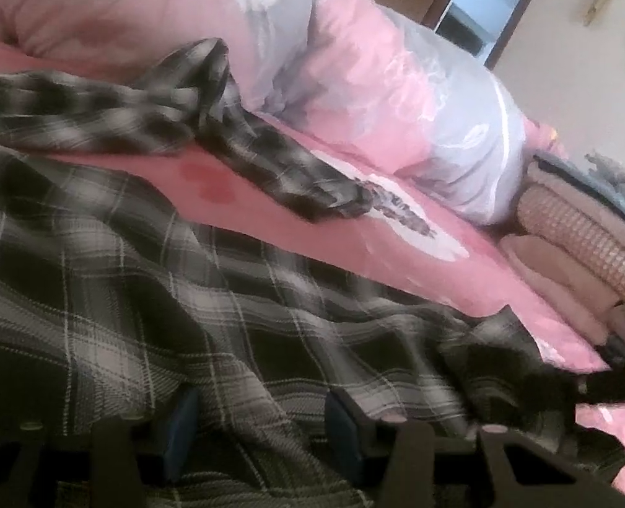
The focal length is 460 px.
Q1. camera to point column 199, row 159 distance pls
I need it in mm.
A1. The camera is 388 mm from point column 199, row 159.

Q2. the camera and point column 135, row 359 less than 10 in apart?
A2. Yes

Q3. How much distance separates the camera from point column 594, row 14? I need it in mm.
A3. I'd estimate 1600 mm.

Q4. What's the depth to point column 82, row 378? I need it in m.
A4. Approximately 0.128 m.

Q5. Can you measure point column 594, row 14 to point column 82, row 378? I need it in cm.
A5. About 230.5 cm, straight-line.

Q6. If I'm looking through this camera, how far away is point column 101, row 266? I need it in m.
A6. 0.176 m from the camera.

